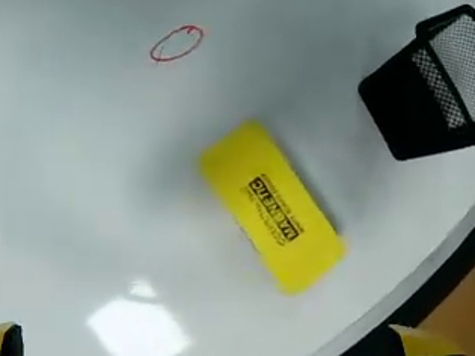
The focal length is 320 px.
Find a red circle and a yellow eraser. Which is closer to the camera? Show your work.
Red circle: pixel (189, 35), depth: about 22.9 cm
Yellow eraser: pixel (246, 168), depth: about 20.0 cm
Compare the depths: 20.0 < 22.9
Answer: yellow eraser
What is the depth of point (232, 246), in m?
0.222
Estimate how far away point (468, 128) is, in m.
0.132
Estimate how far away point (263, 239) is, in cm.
19.7
